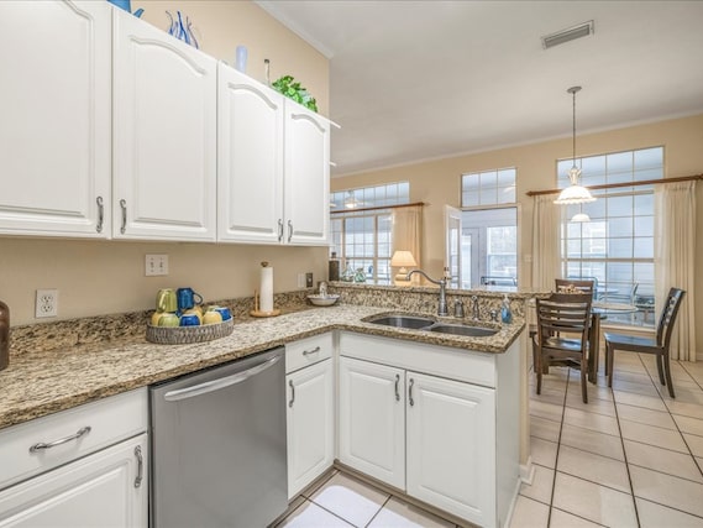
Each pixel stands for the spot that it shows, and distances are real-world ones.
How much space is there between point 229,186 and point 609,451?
112 inches

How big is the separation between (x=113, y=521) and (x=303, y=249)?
1.86 m

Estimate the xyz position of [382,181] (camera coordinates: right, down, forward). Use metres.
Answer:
(0.59, -1.60, 6.58)

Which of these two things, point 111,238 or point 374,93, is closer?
point 111,238

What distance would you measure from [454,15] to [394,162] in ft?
12.6

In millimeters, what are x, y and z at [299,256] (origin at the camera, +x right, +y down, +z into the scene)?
(-400, -57, 2588)

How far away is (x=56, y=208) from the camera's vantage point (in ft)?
3.73

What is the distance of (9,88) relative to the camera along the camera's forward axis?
104cm

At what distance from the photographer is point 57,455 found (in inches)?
35.3

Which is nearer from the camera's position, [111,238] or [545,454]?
[111,238]

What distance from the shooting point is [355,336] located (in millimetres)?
1856

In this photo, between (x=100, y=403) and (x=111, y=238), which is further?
(x=111, y=238)

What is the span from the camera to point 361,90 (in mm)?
3466

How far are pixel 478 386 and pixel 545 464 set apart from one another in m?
1.14

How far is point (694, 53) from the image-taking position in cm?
289

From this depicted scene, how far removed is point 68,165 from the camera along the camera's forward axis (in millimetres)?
1158

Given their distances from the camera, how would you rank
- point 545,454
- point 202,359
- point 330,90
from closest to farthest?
point 202,359 < point 545,454 < point 330,90

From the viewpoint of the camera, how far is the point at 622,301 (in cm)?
460

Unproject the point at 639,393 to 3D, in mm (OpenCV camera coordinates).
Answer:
(2564, 1157, 3103)

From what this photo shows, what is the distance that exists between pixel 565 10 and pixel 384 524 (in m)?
3.32

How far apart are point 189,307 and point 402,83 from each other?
9.43ft

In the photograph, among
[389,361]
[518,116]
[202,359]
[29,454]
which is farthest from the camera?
[518,116]

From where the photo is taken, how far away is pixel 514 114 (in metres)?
4.09
